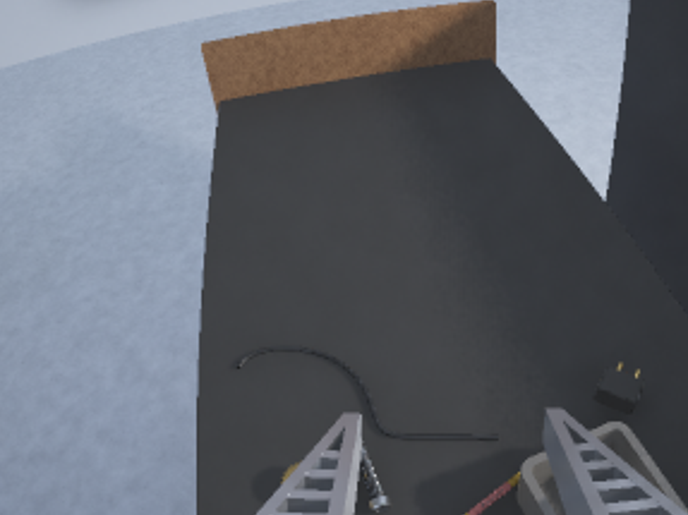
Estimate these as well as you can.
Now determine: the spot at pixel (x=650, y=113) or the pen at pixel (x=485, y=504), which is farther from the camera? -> the spot at pixel (x=650, y=113)
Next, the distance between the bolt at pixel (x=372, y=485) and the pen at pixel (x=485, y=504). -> 9.6 centimeters
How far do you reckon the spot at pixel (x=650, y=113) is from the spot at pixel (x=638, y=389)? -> 81.5 centimeters
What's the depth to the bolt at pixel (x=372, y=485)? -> 50.3 centimeters
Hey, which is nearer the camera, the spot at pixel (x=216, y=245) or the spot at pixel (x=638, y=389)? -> the spot at pixel (x=638, y=389)
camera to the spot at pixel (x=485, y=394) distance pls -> 57.3 centimeters
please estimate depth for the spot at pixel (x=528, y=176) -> 82.6 centimeters
